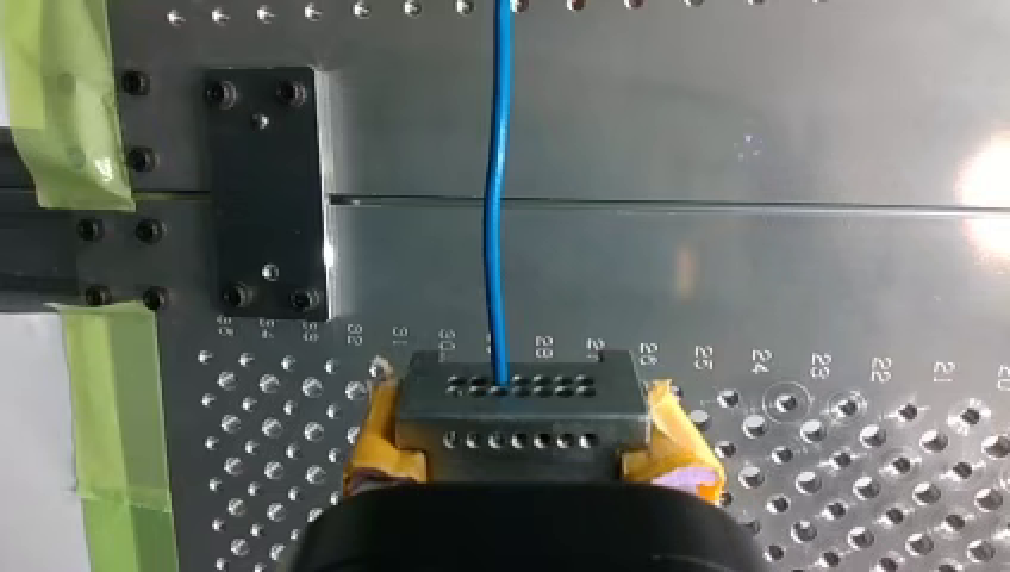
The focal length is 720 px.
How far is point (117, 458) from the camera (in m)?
0.338
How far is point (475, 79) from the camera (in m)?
0.264
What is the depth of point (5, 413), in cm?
35.0
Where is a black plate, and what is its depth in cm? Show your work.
Location: (267, 189)
Endpoints: (259, 70), (269, 318)
Apparent size = √((269 - 259)² + (318 - 70)²) = 248 px
True size ≈ 9.8 cm
Depth = focal length × true size / apparent size = 720 × 9.8 / 248 = 28.5 cm
